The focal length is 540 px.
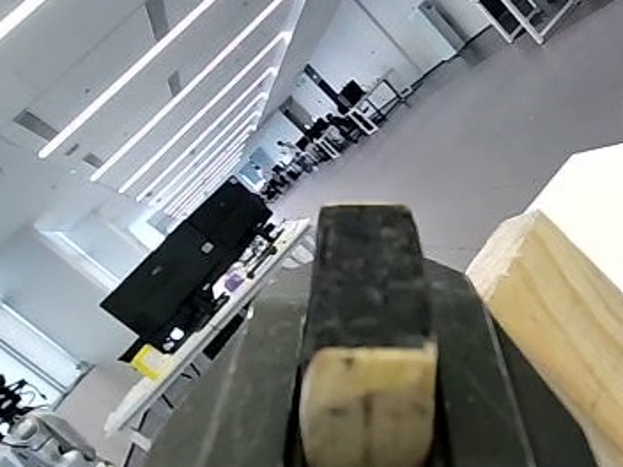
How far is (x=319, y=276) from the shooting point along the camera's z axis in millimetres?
69

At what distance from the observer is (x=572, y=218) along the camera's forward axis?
616 millimetres

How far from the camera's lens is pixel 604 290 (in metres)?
0.12

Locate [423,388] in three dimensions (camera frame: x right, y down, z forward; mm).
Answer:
(12, 17, 58)

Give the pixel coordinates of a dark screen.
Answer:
[195,246]

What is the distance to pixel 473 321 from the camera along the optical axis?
2.87 inches

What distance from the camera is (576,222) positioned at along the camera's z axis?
602 mm

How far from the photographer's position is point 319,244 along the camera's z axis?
0.250 feet

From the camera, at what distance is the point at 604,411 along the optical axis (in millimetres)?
116

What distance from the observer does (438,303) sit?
7.7cm
